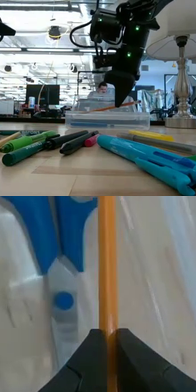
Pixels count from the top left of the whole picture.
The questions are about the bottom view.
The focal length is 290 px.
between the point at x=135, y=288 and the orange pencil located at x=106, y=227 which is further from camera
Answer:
point at x=135, y=288
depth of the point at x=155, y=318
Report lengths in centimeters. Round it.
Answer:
19
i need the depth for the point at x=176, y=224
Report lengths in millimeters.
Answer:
200
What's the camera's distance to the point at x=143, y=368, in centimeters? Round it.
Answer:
7
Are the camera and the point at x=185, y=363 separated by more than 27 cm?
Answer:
No.
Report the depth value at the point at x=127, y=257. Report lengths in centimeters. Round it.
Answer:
19
